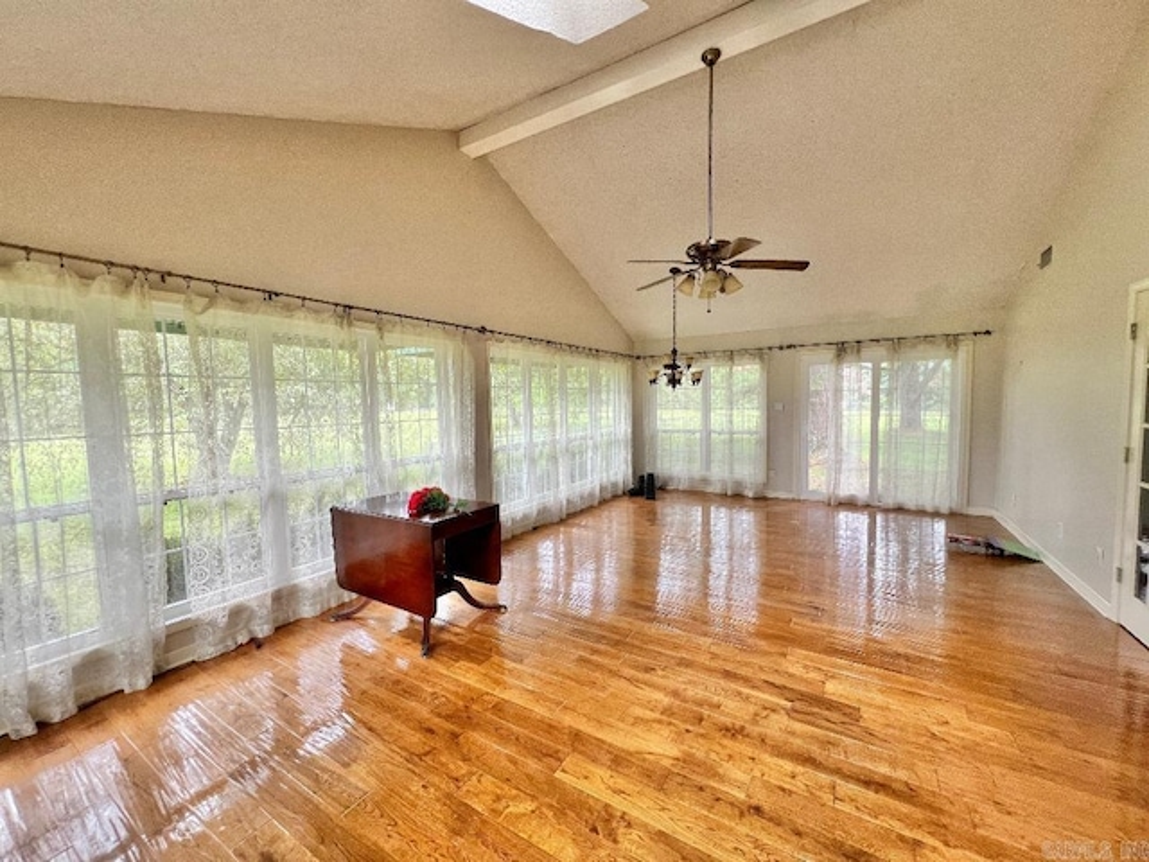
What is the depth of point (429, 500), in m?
2.717
